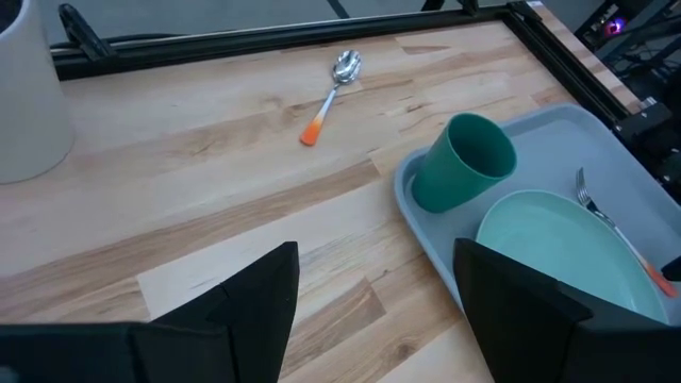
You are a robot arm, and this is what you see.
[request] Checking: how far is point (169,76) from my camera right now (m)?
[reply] 0.395 m
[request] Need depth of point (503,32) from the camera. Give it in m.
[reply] 0.678 m
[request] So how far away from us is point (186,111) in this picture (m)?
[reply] 0.380 m
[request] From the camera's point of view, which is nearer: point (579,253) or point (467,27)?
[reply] Point (579,253)
